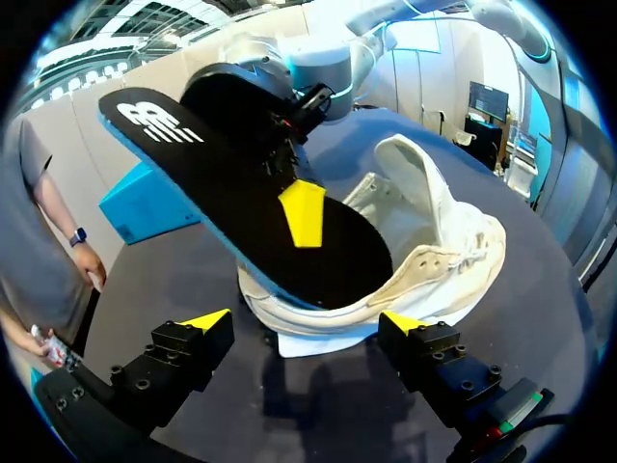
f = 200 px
The camera's distance to the surface at (314, 405) comes out to 0.135 meters.
The camera's distance to the surface at (459, 111) comes out to 1.526 meters.
The estimated distance from the surface at (314, 405) to the surface at (142, 321) is 0.275 meters.
The picture puts the surface at (474, 196) at a depth of 0.280 meters.
Along the camera's viewing axis, the surface at (142, 321) is 0.218 meters out.
